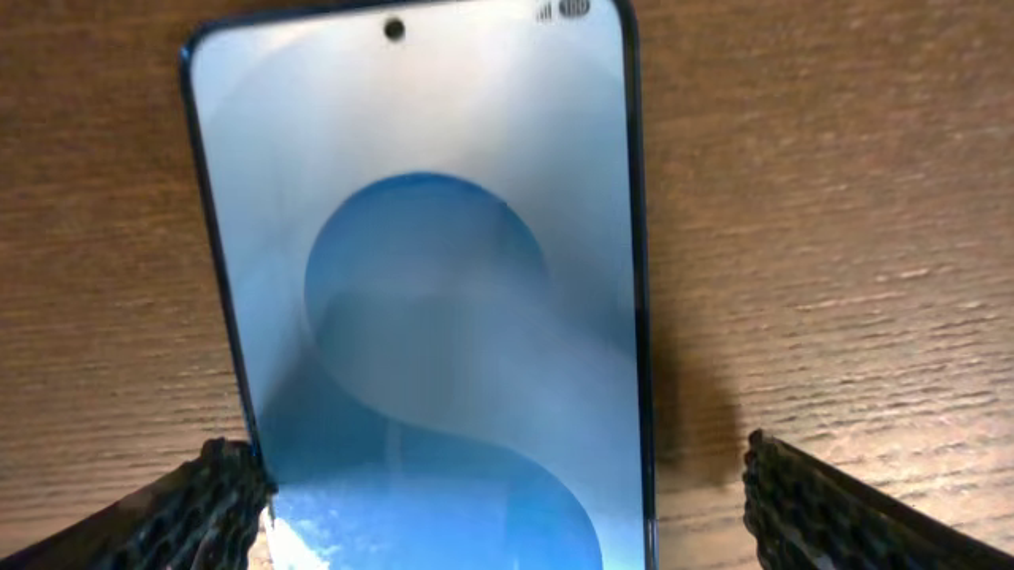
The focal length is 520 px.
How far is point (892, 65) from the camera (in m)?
0.085
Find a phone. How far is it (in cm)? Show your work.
Position in the image: (417, 127)
Edge pixels: (222, 296), (645, 280)
Apparent span = sqrt((645 - 222)^2 + (296 - 280)^2) = 423 px
Physical span: about 7.4 cm
Distance = focal length * physical span / apparent span = 520 * 7.4 / 423 = 9.1 cm
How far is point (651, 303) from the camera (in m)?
0.095
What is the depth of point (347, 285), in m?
0.088
